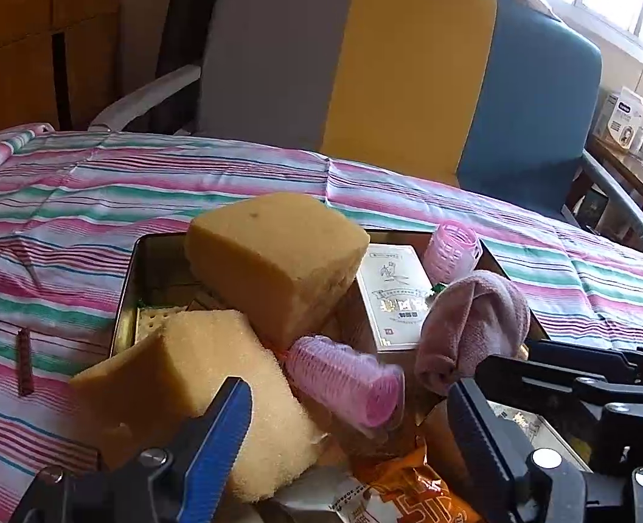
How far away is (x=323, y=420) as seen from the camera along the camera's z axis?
0.166 meters

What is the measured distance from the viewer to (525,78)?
0.796 metres

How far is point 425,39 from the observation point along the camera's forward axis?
795 millimetres

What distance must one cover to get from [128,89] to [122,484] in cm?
154.2

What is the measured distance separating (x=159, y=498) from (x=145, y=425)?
73 millimetres

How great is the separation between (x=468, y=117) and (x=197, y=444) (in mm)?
984

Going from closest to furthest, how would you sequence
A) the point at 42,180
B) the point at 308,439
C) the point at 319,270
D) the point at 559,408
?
the point at 559,408
the point at 308,439
the point at 319,270
the point at 42,180

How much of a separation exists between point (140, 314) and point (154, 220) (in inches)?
5.32

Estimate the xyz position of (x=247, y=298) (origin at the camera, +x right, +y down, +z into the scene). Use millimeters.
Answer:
(-37, 18, 182)

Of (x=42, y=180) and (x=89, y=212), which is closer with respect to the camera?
(x=89, y=212)

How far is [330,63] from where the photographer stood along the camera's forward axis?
2.808 ft

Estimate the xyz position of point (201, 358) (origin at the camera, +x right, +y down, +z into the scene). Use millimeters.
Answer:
(-46, 36, 134)

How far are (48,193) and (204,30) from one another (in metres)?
0.766

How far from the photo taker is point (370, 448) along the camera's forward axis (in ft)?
0.520

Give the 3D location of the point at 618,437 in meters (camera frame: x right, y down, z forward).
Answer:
(0.076, 0.045, 0.066)

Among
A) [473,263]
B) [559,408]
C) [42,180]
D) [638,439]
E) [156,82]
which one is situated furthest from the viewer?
[156,82]

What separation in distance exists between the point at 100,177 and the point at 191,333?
35.4 cm

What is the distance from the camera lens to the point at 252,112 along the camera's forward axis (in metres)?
0.943

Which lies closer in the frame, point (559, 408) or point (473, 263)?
point (559, 408)

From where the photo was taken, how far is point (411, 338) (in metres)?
0.192

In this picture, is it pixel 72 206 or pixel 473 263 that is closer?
pixel 473 263

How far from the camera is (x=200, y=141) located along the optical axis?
47.3 cm

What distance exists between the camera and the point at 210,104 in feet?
3.102
